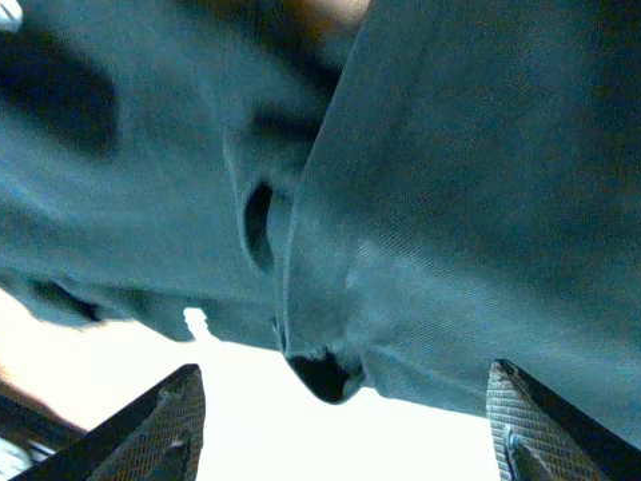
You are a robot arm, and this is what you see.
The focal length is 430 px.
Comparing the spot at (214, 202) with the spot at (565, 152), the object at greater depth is the spot at (214, 202).
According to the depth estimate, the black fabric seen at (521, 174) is 4.9 inches from the camera.
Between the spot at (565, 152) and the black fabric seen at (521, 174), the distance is 0.5 inches.
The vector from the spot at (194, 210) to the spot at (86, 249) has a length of 2.4 inches.
